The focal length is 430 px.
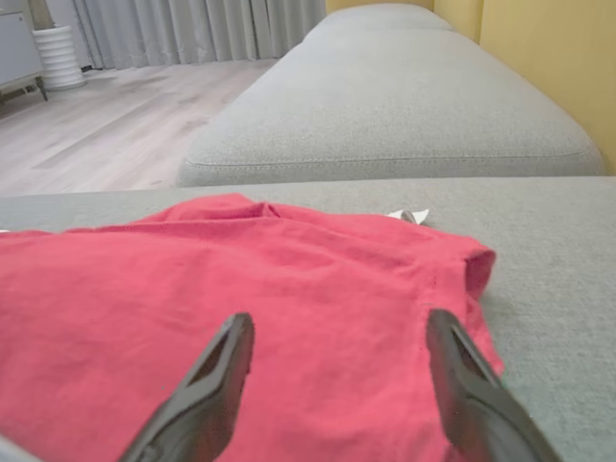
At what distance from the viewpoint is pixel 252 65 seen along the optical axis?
3.304 metres

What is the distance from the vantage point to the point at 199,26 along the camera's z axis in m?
3.485

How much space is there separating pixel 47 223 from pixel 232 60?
3488 mm

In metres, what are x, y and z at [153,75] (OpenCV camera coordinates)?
(-1.062, -1.058, 3.206)

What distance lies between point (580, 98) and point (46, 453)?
741mm

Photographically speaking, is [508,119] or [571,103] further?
[571,103]

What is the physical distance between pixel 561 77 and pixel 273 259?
72.8 centimetres

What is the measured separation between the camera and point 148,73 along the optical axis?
335.1 centimetres

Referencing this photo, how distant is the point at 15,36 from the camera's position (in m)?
2.554

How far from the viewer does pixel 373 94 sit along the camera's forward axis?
2.099 feet

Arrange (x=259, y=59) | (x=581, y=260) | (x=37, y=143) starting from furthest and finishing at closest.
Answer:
(x=259, y=59), (x=37, y=143), (x=581, y=260)

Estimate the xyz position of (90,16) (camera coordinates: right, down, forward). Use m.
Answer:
(-1.639, -1.609, 3.554)

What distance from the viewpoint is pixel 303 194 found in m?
0.341

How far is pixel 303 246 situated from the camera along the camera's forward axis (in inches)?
7.19

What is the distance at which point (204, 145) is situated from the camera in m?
0.596

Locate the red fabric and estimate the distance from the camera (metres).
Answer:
[167,291], 0.162 metres

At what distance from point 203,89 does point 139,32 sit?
4.203 ft

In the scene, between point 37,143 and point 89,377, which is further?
point 37,143
